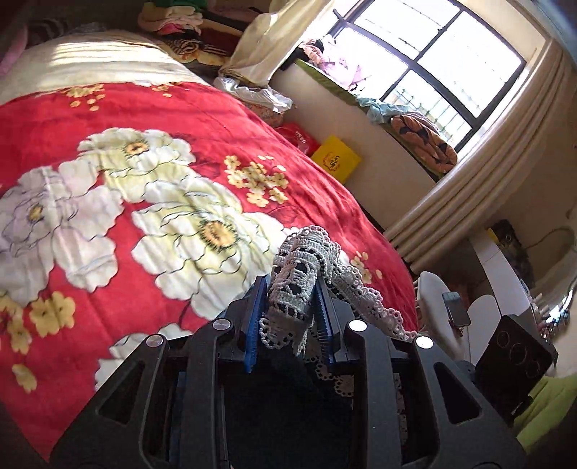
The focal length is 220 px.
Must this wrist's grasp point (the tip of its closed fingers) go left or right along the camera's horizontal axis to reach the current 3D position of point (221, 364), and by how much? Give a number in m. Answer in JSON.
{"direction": "left", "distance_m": 0.021}

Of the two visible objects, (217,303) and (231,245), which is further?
(231,245)

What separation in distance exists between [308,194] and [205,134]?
196mm

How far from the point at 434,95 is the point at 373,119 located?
3.440 ft

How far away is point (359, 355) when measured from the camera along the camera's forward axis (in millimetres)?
63

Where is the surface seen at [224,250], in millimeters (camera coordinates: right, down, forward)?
(-61, 20, 210)

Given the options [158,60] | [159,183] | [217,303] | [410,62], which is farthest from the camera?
[410,62]

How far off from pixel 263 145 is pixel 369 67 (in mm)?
2158

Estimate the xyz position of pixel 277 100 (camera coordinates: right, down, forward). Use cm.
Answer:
(-6.9, -84.3, 127.1)

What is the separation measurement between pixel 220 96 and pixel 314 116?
123.7 centimetres

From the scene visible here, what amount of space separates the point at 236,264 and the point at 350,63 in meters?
2.192

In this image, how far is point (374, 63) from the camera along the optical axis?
1652 millimetres

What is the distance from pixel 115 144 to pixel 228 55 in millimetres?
1543

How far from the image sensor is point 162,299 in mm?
145

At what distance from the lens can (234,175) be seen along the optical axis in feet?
0.986

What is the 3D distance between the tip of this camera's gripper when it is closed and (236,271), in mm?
86

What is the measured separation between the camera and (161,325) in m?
0.132

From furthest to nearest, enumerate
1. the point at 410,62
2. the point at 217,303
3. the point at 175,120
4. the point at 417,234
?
the point at 410,62 → the point at 417,234 → the point at 175,120 → the point at 217,303

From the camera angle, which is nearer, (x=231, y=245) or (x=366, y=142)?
(x=231, y=245)

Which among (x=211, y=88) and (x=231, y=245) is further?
(x=211, y=88)

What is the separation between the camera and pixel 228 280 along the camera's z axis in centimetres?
19.1

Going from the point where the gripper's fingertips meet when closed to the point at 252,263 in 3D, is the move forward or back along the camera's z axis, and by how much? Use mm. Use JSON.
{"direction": "forward", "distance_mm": 86}

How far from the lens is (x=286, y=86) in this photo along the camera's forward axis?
1.530 m

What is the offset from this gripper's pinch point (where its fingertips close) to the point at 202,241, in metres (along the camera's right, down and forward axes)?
(-0.082, -0.024, 0.071)

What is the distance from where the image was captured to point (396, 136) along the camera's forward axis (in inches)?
51.01

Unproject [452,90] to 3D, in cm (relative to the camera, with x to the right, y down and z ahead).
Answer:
(160.7, -136.9, 140.1)

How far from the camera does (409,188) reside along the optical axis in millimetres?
1361
